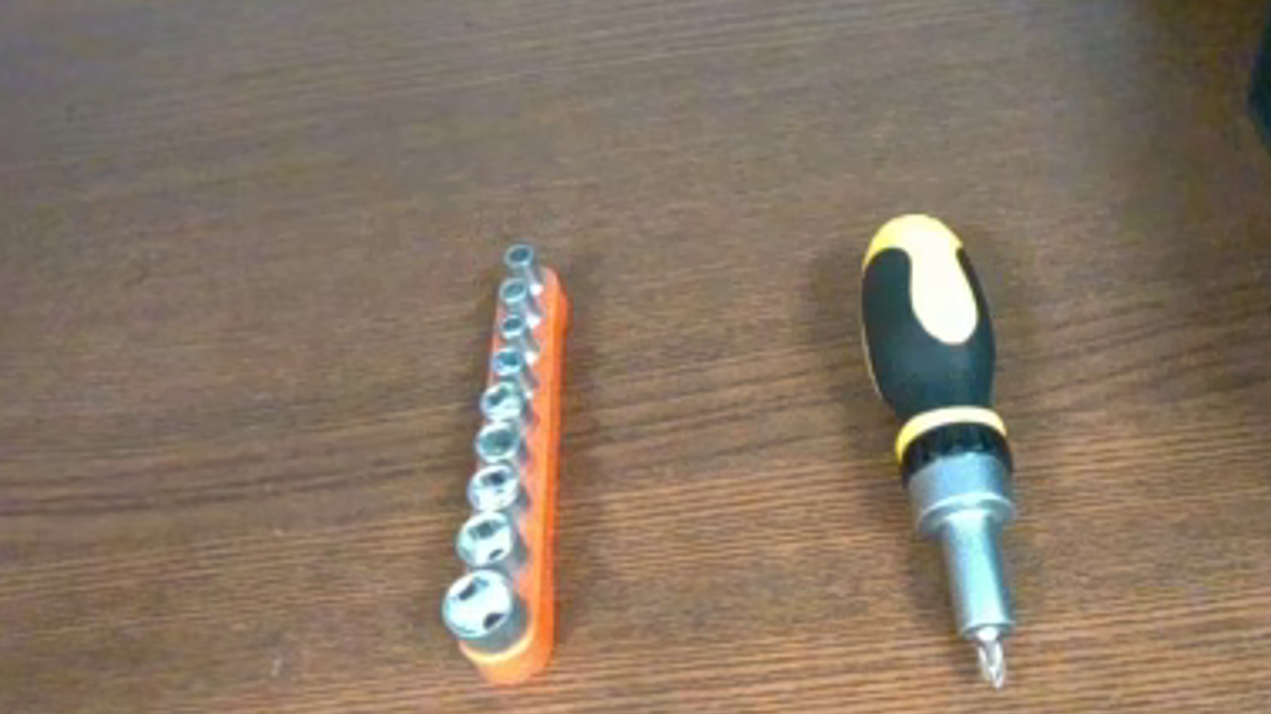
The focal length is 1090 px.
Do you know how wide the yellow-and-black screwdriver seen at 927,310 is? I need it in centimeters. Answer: 2.2
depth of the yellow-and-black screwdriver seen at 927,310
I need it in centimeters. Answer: 24.8
